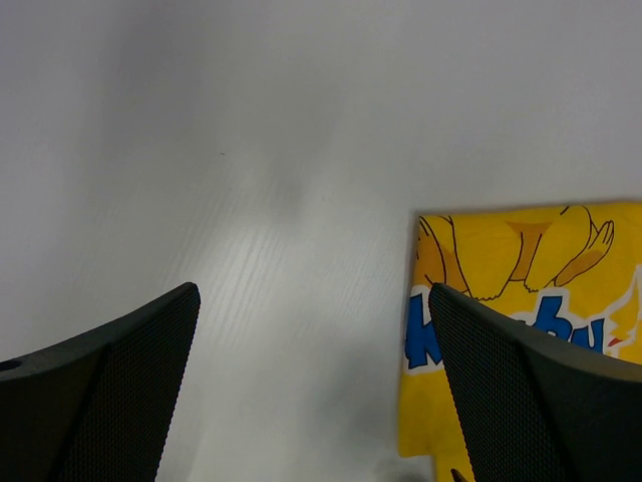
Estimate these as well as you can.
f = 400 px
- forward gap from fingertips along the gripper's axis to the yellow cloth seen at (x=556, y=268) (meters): 0.13
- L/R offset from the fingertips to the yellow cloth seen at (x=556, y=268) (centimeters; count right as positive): 23
